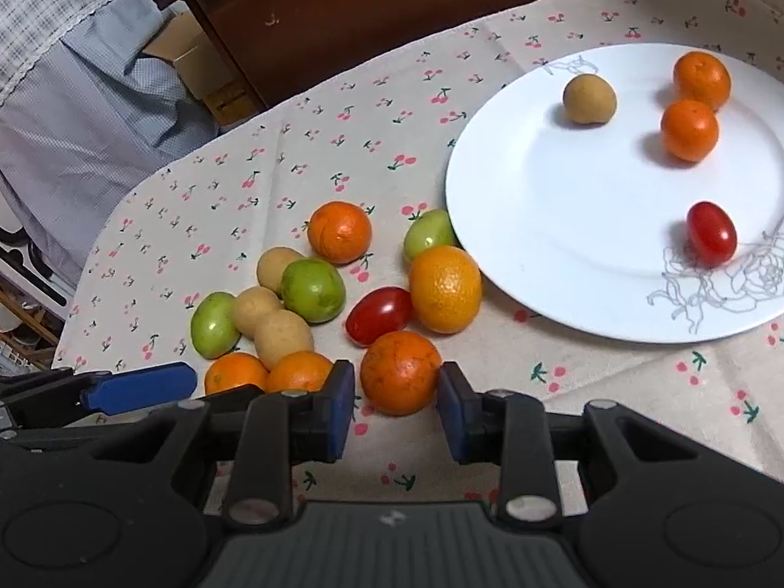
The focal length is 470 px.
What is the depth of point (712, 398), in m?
0.130
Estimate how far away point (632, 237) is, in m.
0.182
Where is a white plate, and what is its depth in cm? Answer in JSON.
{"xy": [572, 220], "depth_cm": 20.1}
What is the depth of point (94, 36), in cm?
49.9
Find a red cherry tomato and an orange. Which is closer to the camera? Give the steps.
Red cherry tomato: pixel (382, 311), depth ≈ 19.9 cm
Orange: pixel (399, 365), depth ≈ 16.5 cm
Comparison: 16.5 < 19.9
Closer to the camera: orange
